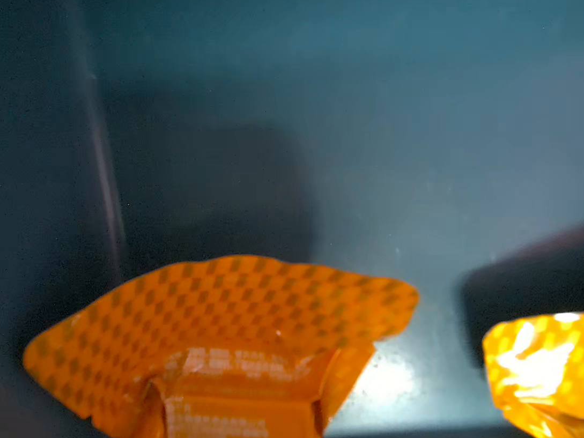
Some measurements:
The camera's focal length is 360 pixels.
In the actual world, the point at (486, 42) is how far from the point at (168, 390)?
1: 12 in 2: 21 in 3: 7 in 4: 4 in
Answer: 4
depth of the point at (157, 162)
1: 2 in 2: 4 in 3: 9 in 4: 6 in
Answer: 2
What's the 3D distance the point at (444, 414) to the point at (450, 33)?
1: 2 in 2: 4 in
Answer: 2
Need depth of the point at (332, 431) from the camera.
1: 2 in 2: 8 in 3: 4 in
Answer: 3
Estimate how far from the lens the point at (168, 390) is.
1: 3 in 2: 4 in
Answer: 1
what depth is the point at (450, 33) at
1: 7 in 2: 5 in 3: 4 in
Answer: 3
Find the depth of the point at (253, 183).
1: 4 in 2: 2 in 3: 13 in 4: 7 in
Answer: 1
